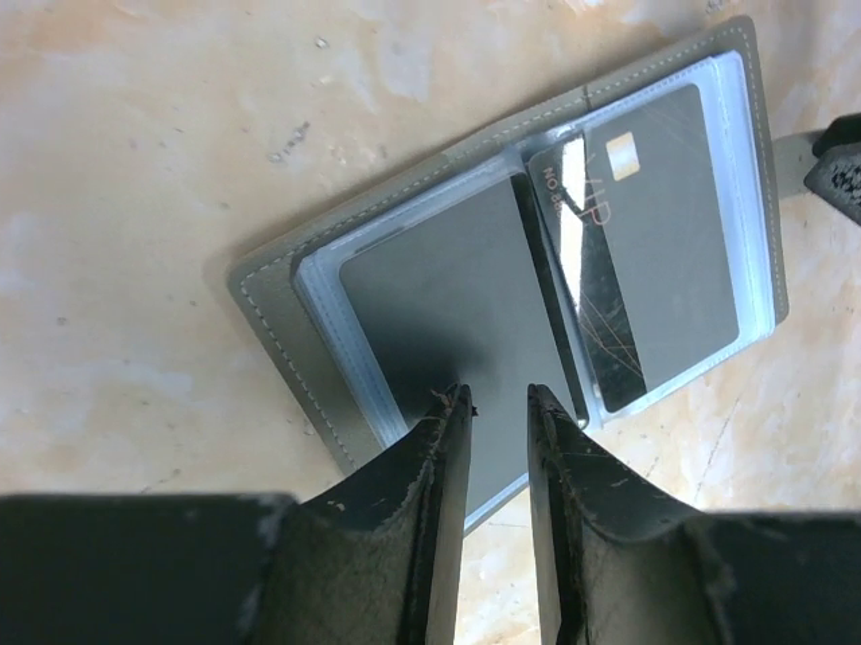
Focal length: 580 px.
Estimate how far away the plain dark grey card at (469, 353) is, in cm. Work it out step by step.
True size ≈ 4.6 cm
Opposite edges: (392, 390), (548, 317)
Size in the image = √((548 − 392)² + (390 − 317)²) = 172 px
Depth = focal length × true size / size in the image = 580 × 4.6 / 172 = 15.5 cm
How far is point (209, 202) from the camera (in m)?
0.12
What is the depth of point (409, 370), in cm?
14.5
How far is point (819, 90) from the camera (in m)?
0.22
